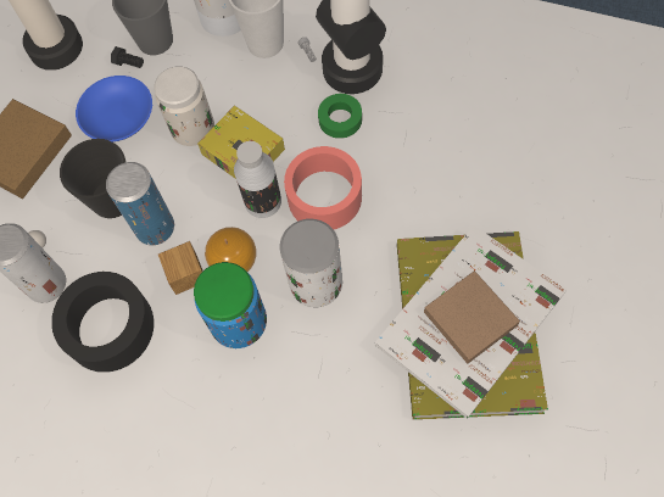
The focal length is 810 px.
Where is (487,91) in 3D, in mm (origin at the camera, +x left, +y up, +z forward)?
(-211, 213, 1107)

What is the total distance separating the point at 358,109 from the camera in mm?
1085

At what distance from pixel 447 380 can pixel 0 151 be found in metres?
0.658

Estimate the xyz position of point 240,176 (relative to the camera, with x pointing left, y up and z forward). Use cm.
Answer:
(10.9, 8.6, 96.3)

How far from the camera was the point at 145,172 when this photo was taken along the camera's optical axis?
0.931 m

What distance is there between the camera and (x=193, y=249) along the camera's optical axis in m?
0.994

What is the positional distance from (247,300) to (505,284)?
0.303 metres

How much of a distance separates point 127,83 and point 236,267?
0.385 m

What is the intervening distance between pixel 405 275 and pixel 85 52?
58.1 centimetres

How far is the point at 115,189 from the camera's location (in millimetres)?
924

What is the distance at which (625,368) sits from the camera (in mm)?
953

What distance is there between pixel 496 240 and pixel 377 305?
0.164 m

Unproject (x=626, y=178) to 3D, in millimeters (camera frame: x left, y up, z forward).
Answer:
(-372, 89, 1047)

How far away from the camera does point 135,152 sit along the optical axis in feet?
3.600

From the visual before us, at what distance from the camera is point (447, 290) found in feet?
3.091

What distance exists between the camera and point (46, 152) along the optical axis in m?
1.078

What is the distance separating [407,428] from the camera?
0.938 metres

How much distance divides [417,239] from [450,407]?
206 millimetres
